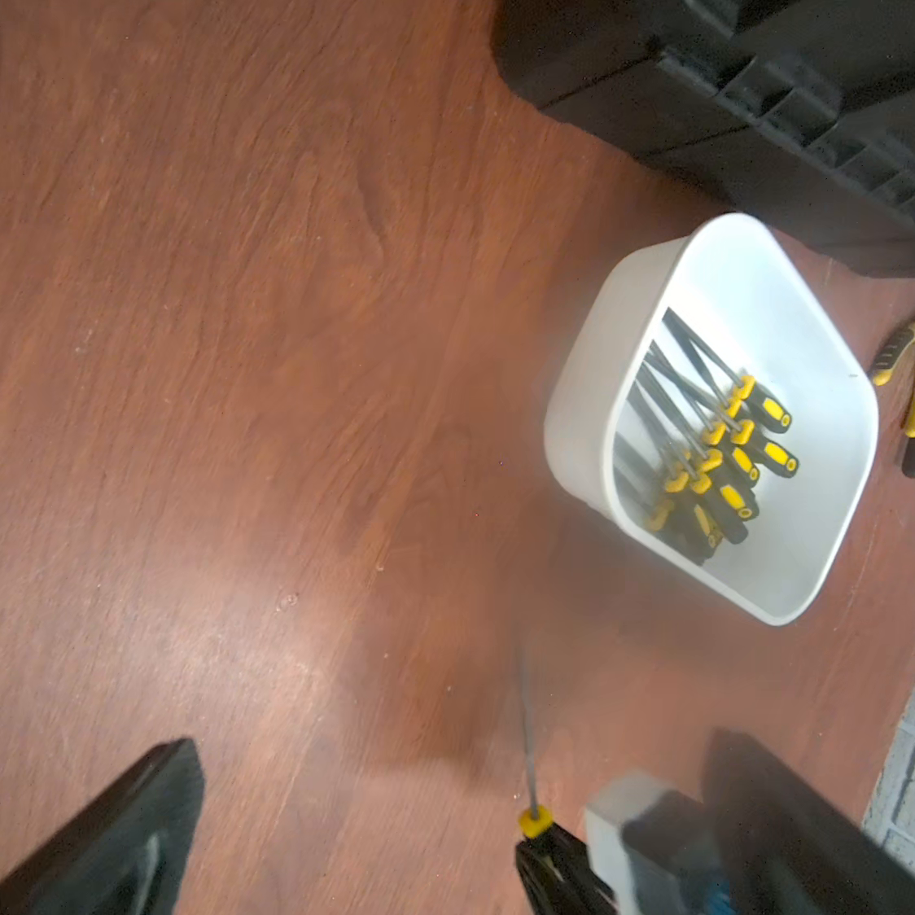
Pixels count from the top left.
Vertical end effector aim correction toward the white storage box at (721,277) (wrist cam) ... up
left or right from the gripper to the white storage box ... right
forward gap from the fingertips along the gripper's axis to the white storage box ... 27.6 centimetres
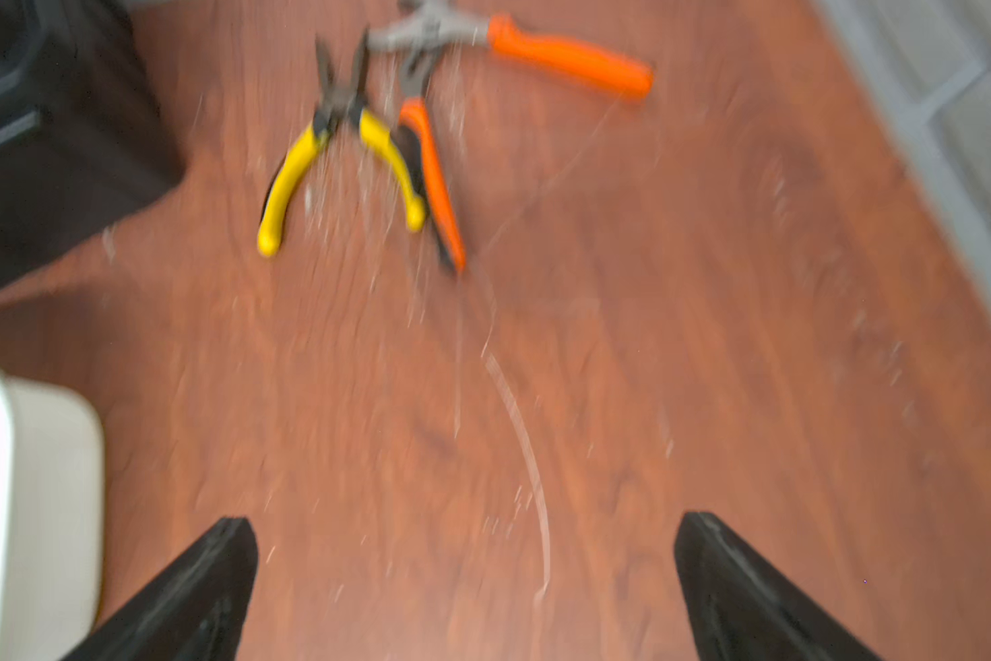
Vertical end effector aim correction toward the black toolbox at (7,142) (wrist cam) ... up
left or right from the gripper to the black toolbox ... left
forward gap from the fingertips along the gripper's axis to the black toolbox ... 15.9 centimetres
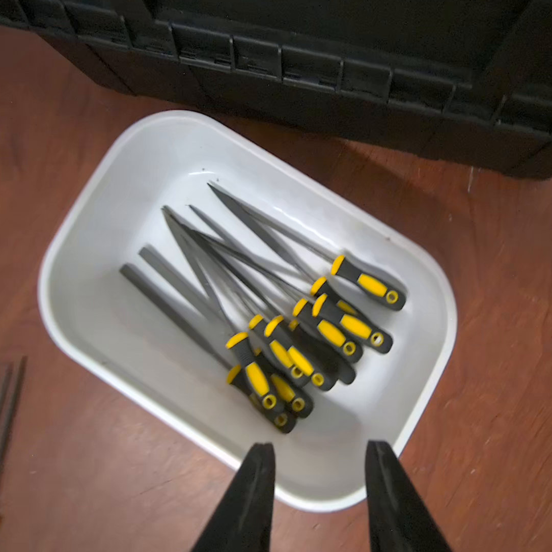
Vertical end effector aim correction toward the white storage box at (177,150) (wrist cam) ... up
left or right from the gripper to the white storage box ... left
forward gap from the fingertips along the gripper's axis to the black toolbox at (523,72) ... 10.2 centimetres
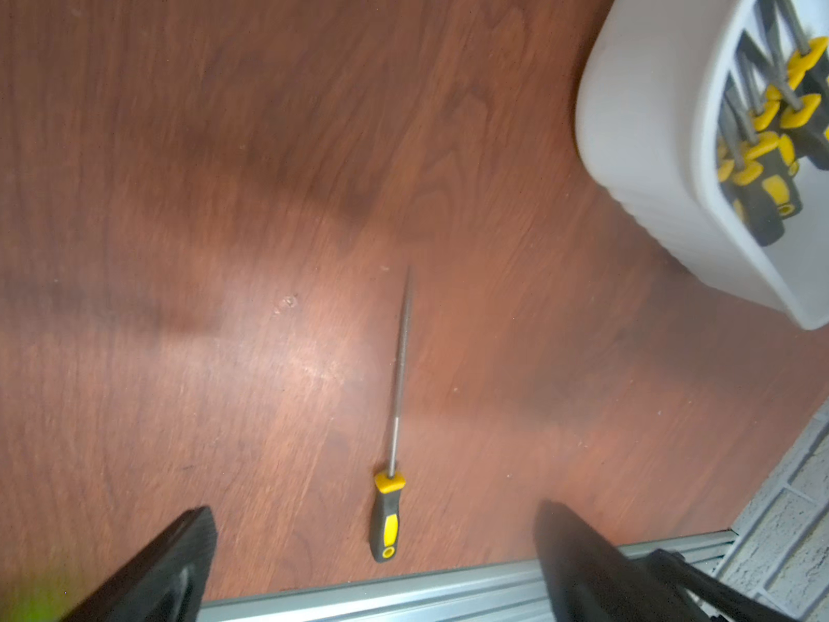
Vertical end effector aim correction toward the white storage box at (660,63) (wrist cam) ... up
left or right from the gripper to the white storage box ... right
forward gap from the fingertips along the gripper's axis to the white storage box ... 8.5 centimetres
